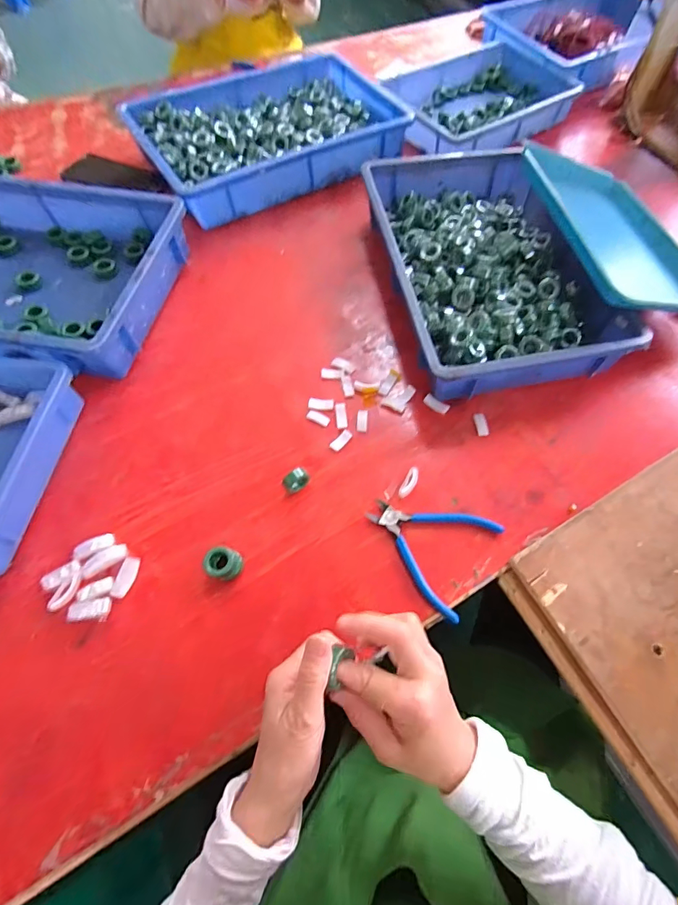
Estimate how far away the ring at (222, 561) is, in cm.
44.0
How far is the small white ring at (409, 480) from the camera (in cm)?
50.4
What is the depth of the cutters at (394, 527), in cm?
47.6
